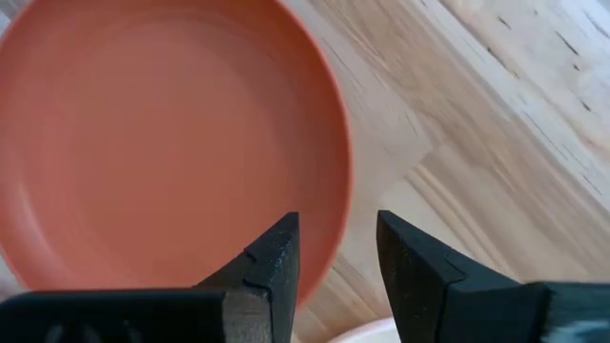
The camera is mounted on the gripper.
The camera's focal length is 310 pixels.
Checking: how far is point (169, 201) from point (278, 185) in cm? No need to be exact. It's about 7cm.
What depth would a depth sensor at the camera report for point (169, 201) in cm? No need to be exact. It's 18cm away.
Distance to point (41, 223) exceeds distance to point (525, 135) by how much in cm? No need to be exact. by 3cm
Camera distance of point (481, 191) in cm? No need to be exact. It's 16cm away.
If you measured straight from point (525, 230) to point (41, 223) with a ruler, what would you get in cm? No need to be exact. It's about 26cm.
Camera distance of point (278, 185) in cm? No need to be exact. 16cm.
